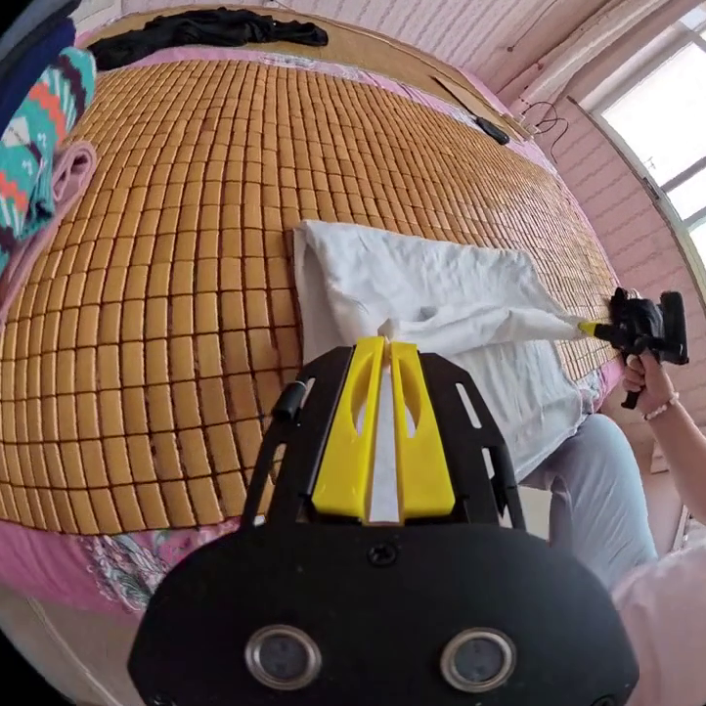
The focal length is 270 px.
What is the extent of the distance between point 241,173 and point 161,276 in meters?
0.178

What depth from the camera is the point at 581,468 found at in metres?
0.386

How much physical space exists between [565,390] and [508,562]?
0.538 m

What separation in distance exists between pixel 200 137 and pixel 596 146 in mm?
2222

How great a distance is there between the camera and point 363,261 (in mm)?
320

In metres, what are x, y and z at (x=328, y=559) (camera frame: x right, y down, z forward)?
(-0.006, 0.042, 0.048)

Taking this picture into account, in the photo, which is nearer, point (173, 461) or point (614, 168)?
point (173, 461)

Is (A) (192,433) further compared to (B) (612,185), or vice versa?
(B) (612,185)

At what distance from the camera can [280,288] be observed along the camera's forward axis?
28.4 centimetres

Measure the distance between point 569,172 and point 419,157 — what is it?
5.820 feet

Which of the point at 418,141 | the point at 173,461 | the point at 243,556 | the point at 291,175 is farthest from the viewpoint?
the point at 418,141

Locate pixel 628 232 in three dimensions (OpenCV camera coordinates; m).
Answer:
(1.670, -0.735, 1.017)

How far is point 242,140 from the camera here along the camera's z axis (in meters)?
0.324

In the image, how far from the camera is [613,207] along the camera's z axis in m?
1.059

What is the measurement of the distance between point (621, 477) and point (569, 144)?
7.083 ft

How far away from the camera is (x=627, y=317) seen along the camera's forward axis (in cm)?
58.9

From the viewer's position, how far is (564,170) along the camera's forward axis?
1280 mm

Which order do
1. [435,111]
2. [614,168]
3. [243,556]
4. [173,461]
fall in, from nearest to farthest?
1. [243,556]
2. [173,461]
3. [435,111]
4. [614,168]

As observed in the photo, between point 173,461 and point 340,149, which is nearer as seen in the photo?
point 173,461

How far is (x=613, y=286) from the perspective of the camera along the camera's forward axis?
0.767m

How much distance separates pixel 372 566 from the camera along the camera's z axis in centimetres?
4.5

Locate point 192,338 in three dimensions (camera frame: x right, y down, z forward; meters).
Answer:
(-0.152, -0.011, 0.238)

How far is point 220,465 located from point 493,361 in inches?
14.13
